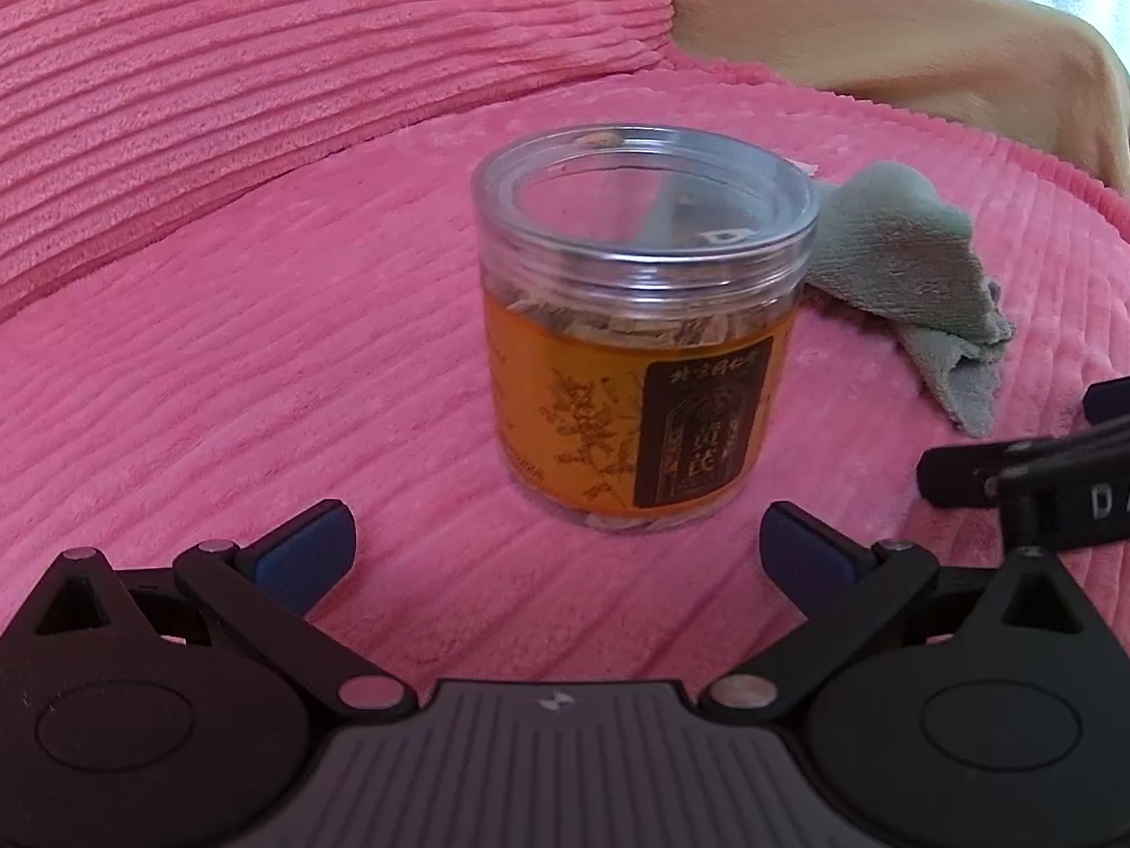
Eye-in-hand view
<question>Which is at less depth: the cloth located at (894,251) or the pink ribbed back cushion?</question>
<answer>The cloth is in front.</answer>
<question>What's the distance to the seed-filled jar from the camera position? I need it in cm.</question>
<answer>That's 13.4 centimetres.</answer>
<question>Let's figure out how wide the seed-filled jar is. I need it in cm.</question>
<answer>Best guess: 7.6 centimetres.</answer>
